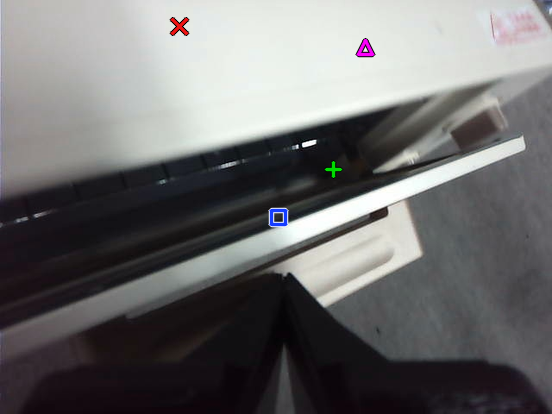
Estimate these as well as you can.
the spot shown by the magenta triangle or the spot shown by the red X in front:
the spot shown by the red X
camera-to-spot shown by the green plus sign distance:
11.1 inches
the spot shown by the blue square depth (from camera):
4.9 inches
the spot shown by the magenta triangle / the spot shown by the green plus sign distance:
5.1 inches
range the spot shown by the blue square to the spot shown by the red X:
2.8 inches
